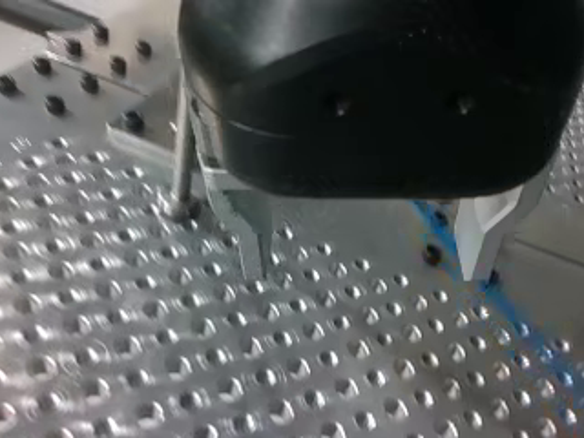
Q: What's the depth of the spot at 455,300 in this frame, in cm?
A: 26.1 centimeters.
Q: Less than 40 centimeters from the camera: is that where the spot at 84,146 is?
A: Yes
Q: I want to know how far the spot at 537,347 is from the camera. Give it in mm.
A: Somewhere near 249 millimeters.
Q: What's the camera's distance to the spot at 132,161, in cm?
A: The spot at 132,161 sits about 28.8 centimeters away.
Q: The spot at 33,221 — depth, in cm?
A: 24.3 centimeters.
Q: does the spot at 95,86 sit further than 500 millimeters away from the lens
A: No
